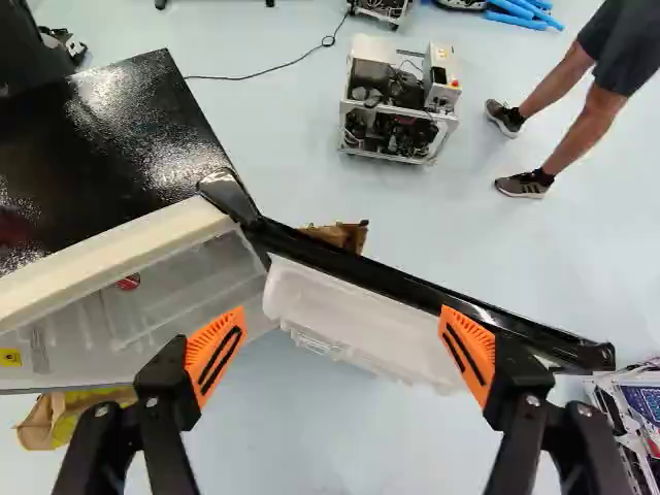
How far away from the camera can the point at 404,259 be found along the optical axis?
1.20m

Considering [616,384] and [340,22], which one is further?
[340,22]

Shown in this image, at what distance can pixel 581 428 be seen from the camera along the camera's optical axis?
92 mm

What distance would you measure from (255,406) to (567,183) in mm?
2073

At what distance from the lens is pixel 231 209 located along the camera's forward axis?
0.30 meters

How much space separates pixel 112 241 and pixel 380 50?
133.0 centimetres

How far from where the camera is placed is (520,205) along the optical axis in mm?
1389

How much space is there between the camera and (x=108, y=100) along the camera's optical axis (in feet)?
1.24

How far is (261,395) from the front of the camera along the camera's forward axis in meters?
0.92

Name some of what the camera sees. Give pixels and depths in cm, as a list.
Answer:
- fridge door (423, 287): 31.1 cm

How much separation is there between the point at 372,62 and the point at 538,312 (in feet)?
4.53

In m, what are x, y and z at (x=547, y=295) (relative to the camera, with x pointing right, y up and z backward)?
(1.011, -0.169, -1.201)

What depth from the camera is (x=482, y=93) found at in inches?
69.80

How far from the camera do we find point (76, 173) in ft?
1.05

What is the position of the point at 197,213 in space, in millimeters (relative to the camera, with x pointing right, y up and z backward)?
(-180, 59, -309)

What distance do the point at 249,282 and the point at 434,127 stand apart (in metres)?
1.10

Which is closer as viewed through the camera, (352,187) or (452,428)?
(452,428)

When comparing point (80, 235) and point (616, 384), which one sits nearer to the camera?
point (80, 235)
